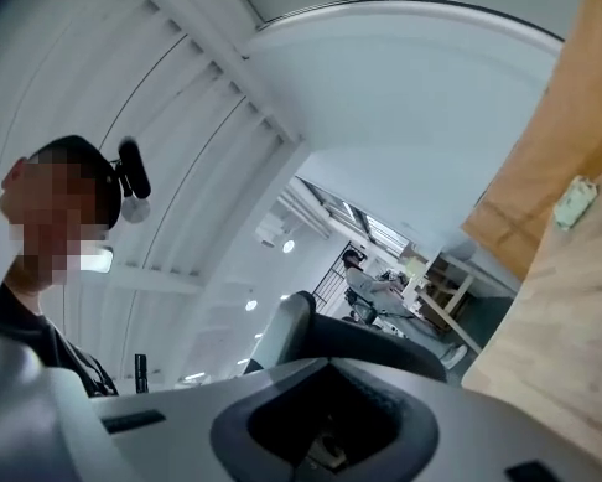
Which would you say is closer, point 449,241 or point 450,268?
point 449,241

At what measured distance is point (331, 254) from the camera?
18.698 ft

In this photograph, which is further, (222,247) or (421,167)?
(222,247)

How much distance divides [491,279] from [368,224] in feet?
11.400

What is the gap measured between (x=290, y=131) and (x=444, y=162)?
4.649 ft

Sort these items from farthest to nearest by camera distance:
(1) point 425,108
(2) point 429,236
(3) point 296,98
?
(2) point 429,236, (3) point 296,98, (1) point 425,108

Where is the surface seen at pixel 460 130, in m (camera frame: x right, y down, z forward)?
(0.657, -0.506, 0.584)

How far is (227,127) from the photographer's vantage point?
152.8 cm

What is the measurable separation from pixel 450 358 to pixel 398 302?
26.56 inches

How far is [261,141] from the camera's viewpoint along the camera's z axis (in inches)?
71.89

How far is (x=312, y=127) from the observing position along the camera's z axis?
4.994ft

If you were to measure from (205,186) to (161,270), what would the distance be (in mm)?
955

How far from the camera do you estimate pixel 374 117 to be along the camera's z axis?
3.090ft

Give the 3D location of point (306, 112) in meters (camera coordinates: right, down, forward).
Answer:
(0.018, -1.027, 1.367)

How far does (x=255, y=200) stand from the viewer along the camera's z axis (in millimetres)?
1902

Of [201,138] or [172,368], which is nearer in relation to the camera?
[201,138]

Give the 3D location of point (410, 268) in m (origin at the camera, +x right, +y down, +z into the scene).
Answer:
(0.881, 0.206, 1.334)

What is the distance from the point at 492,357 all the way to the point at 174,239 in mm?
2288

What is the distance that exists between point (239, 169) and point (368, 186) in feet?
4.295

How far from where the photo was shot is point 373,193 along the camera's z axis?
1.901 meters

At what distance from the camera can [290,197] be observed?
507.0 centimetres

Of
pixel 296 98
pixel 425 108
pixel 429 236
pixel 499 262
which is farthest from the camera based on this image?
pixel 429 236

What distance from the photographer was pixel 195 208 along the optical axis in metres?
1.720
